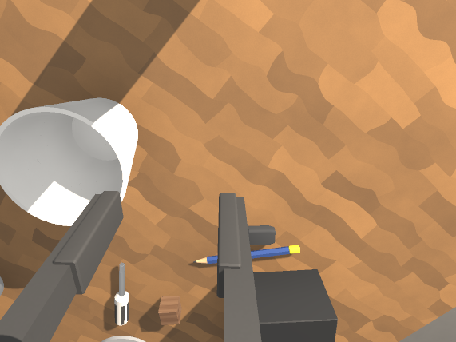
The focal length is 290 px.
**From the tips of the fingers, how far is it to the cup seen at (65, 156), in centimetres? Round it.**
18cm.

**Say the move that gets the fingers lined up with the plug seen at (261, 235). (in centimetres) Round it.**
6cm to the right, then 13cm down.

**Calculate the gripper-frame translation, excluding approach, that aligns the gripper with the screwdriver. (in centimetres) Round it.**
9cm to the left, then 23cm down.

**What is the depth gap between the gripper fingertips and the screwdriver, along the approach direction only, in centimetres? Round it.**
14cm.

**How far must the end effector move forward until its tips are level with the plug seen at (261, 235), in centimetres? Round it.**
14cm.

